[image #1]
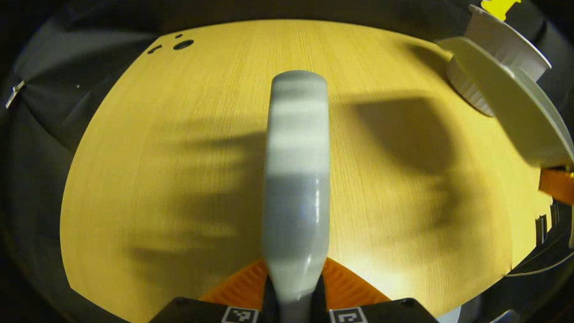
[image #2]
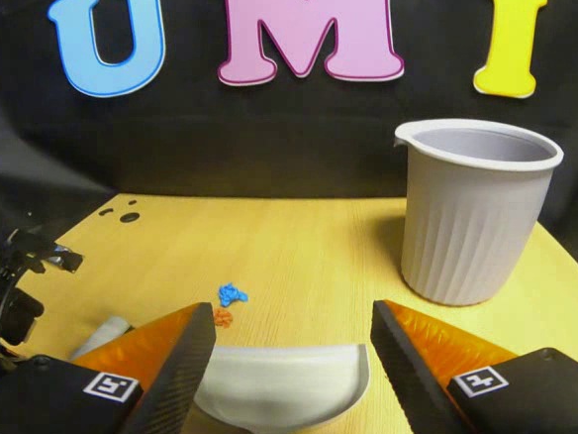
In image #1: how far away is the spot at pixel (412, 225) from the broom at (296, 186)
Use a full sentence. A straight line from the broom at (296, 186) to the spot at pixel (412, 225) would be 16.2 cm long.
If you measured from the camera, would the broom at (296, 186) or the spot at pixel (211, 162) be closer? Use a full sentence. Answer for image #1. Of the broom at (296, 186) and the spot at pixel (211, 162), the shallower in depth is the broom at (296, 186).
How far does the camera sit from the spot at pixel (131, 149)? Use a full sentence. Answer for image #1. The distance between the lens and the spot at pixel (131, 149) is 22.1 cm.
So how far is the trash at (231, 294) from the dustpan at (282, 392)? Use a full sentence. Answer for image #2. From the trash at (231, 294) to the dustpan at (282, 392) it is 19.7 cm.
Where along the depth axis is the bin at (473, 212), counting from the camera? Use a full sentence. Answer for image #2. Looking through the camera, the bin at (473, 212) is about 30.5 cm away.
